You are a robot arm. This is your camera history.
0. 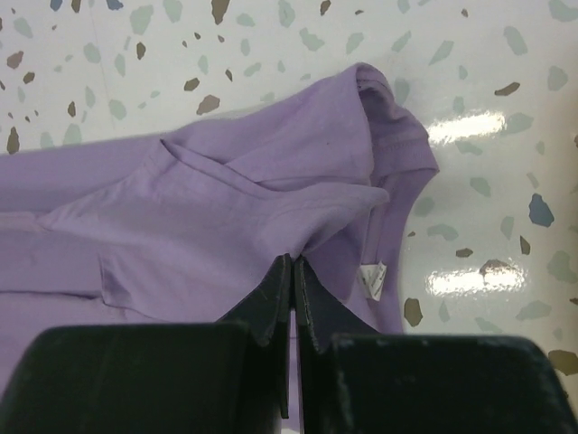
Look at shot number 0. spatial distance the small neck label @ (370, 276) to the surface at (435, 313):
52 mm.
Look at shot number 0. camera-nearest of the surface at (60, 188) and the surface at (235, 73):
The surface at (235, 73).
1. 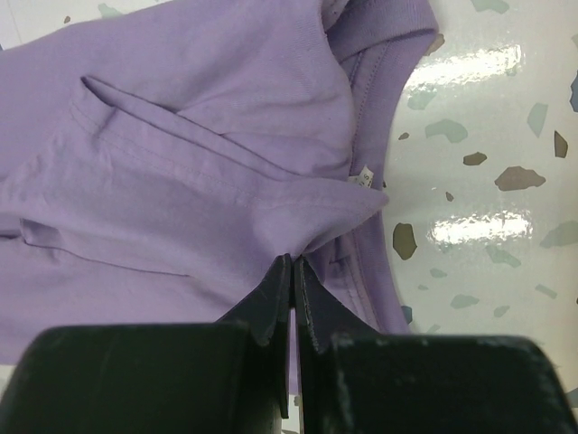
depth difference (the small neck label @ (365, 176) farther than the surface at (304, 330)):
108 mm.
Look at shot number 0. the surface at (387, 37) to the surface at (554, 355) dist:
233 mm.
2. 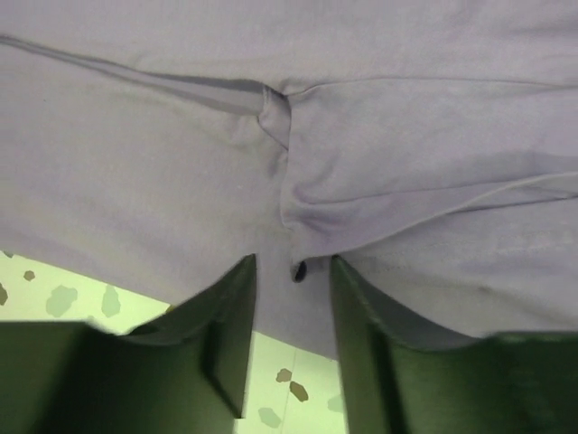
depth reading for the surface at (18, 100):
200 mm.
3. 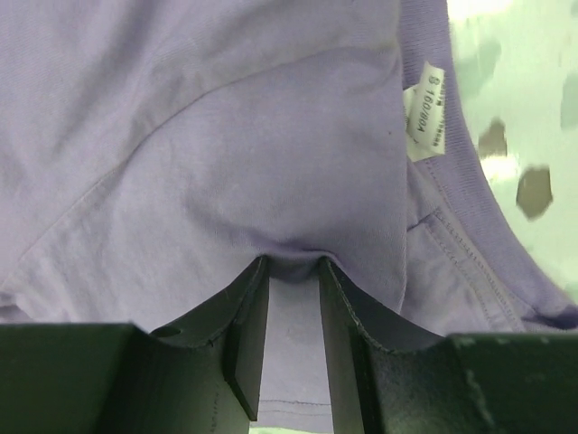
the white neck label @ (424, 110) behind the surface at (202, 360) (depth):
77 mm.
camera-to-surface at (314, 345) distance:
165 mm.
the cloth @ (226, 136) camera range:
133 mm.
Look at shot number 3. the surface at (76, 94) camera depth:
135 mm.
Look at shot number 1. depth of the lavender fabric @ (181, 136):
198 mm.
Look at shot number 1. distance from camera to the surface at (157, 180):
206 mm.
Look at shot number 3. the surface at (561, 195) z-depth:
129 mm.
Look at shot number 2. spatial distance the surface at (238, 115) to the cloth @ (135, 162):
66 mm.
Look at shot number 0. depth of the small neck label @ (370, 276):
243 mm.
